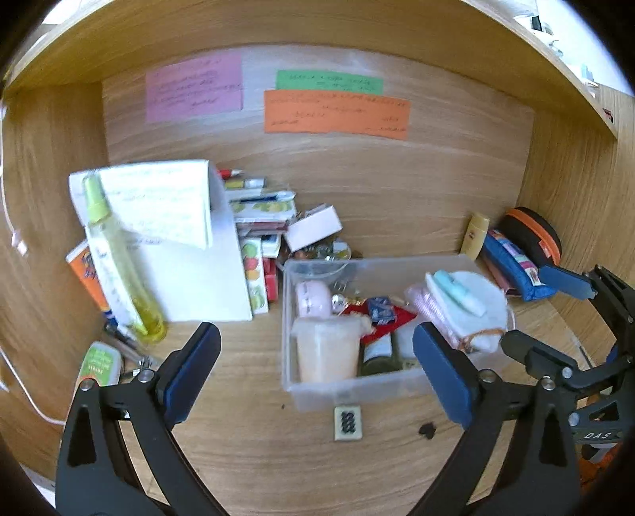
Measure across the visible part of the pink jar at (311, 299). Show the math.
Actual span: about 3.7 cm
Endpoints: (297, 299), (331, 299)
Apparent span = 331 - 297 = 34 px
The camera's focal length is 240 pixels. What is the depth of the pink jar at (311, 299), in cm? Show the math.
Distance from the camera = focal length * actual span / apparent span = 240 * 3.7 / 34 = 26.1 cm
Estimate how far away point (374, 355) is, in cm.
21.2
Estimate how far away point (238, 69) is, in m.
0.237
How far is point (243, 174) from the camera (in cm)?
30.0
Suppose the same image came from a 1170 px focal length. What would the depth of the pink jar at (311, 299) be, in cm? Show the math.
Distance from the camera = focal length * actual span / apparent span = 1170 * 3.7 / 34 = 127.3 cm
